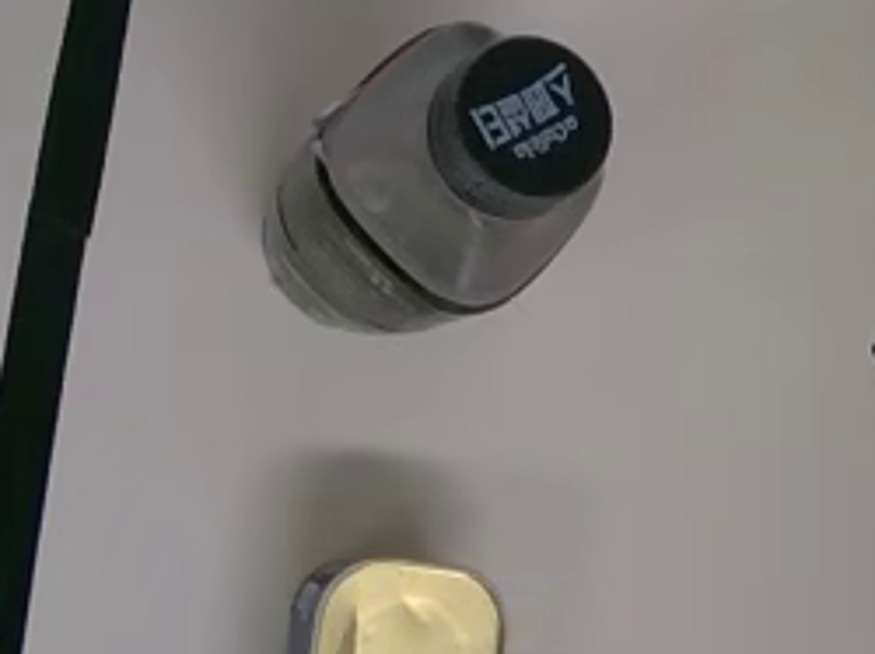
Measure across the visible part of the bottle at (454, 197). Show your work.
Actual size ≈ 6.4 cm
Edge pixels: (354, 96), (534, 277)
Size in pixels = √((534 − 354)² + (277 − 96)²) = 255 px
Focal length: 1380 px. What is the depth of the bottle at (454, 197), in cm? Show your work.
Distance = focal length × actual size / size in pixels = 1380 × 6.4 / 255 = 34.6 cm
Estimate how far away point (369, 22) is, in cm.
48.0
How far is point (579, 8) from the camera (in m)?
0.511
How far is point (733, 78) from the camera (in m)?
0.527
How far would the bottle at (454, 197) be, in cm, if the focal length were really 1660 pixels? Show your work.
Distance = focal length × actual size / size in pixels = 1660 × 6.4 / 255 = 41.7 cm
